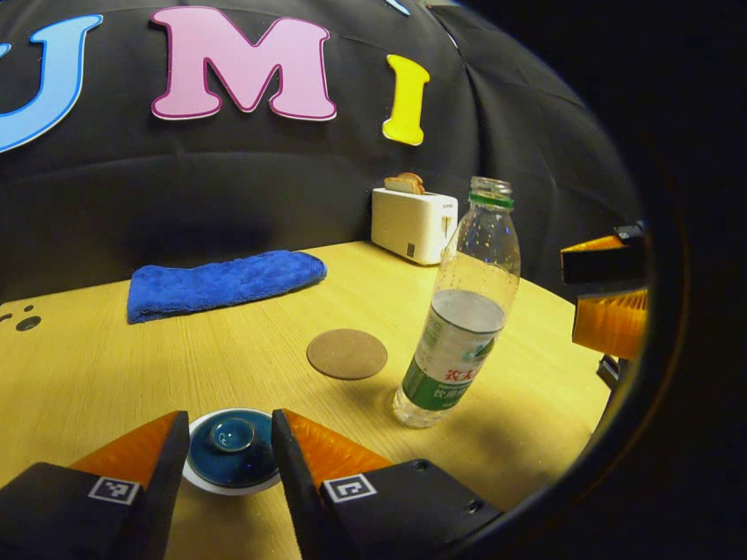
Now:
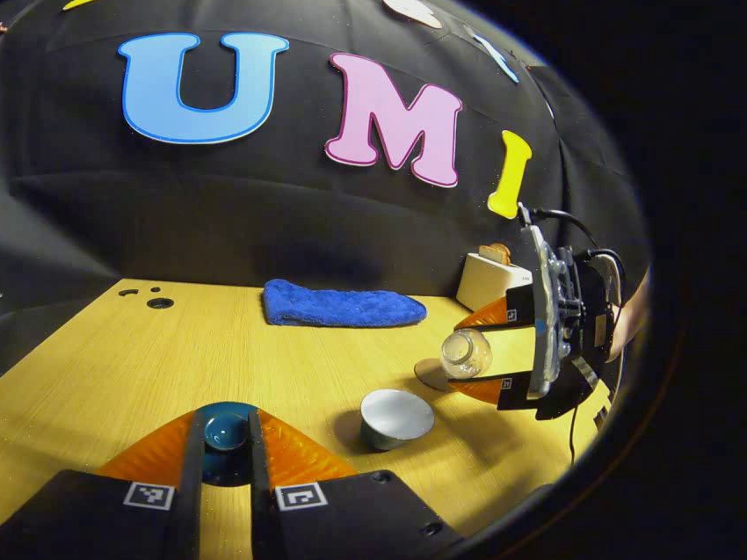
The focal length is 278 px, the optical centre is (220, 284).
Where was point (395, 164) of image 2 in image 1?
[247, 106]
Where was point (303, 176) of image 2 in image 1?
[136, 146]
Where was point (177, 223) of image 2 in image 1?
[21, 235]
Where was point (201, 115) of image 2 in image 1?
[10, 118]
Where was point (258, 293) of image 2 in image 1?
[128, 287]
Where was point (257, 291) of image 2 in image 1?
[127, 285]
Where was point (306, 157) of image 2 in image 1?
[135, 126]
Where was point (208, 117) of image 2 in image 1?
[17, 117]
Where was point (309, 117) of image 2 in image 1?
[133, 84]
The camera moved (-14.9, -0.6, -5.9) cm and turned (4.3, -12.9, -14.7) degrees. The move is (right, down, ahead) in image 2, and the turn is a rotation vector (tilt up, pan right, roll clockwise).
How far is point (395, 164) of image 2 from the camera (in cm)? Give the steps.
In image 1: (247, 106)
Lens distortion: too large to triangulate
Depth ≈ 45.8 cm
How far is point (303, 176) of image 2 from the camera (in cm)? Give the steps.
In image 1: (136, 146)
Lens distortion: too large to triangulate
Depth ≈ 49.6 cm
